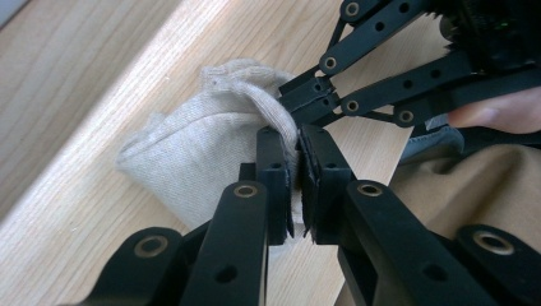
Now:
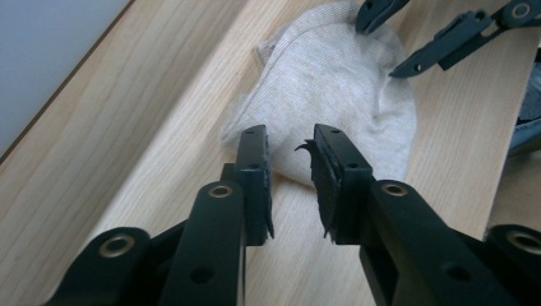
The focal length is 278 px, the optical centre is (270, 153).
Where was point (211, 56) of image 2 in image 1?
[138, 52]
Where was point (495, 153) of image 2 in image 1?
[388, 166]
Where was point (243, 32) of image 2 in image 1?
[174, 30]
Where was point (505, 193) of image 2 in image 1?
hidden
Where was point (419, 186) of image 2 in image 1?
hidden
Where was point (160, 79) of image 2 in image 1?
[79, 71]
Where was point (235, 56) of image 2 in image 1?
[164, 55]
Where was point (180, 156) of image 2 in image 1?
[98, 152]
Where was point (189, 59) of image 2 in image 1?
[114, 52]
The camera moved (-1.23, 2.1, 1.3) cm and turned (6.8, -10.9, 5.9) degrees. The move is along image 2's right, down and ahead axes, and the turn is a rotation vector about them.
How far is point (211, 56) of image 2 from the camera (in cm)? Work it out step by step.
Match in image 1: (138, 52)
Lens distortion: small
Without the rotation = (138, 52) rotated by (-6.8, 10.9, -5.9) degrees = (194, 103)
Parallax in y = 103 - 56 = 47 px
Pixels from centre = 103 - 153 = -50 px
Depth = (focal length * move down - pixels from centre * move ahead) / parallax = (278 * 2.1 - (-50) * 1.3) / 47 = (583.8 - (-65)) / 47 = 648.8 / 47 = 13.8 cm
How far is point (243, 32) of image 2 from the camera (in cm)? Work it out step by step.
Match in image 1: (174, 30)
Lens distortion: small
Without the rotation = (174, 30) rotated by (-6.8, 10.9, -5.9) degrees = (224, 79)
Parallax in y = 79 - 32 = 47 px
Pixels from centre = 79 - 153 = -74 px
Depth = (focal length * move down - pixels from centre * move ahead) / parallax = (278 * 2.1 - (-74) * 1.3) / 47 = (583.8 - (-96.2)) / 47 = 680 / 47 = 14.5 cm
